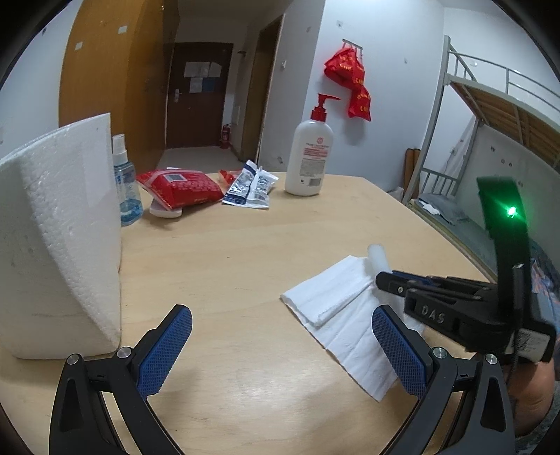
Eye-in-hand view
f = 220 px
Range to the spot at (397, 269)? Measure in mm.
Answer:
273 mm
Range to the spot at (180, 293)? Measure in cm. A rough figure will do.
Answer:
19 cm
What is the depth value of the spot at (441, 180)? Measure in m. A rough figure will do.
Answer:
1.55 m
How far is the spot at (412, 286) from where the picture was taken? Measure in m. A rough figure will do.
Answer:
0.15 m
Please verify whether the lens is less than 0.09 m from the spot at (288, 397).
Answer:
No
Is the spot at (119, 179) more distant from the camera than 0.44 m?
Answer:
No
